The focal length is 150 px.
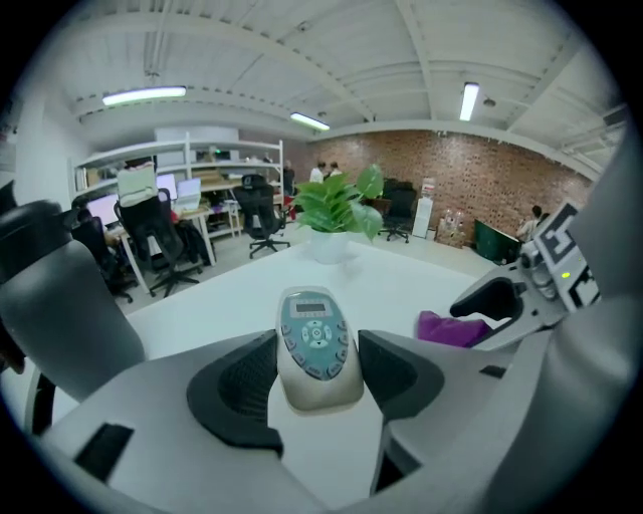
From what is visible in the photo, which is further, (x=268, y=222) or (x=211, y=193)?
(x=211, y=193)

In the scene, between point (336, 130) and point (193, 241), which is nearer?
point (193, 241)

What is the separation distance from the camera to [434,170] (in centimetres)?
268.7

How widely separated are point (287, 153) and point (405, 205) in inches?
150.03

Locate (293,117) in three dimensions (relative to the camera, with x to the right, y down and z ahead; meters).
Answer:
(-0.535, -2.886, 2.578)

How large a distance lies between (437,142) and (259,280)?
4.309 m

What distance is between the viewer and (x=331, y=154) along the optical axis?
4090 millimetres

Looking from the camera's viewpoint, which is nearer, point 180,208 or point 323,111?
point 180,208

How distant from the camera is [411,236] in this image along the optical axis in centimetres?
311.3

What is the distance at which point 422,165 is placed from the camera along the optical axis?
9.216 feet

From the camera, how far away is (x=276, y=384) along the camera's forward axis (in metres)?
0.131

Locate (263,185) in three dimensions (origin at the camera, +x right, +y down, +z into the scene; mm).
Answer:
(-608, -752, 1538)

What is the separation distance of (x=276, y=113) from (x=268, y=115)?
256 millimetres

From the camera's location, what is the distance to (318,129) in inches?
151.64

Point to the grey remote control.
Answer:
(315, 341)

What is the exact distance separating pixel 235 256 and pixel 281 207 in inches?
76.19

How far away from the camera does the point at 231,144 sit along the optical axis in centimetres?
226.4

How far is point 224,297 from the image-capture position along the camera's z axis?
0.250 metres
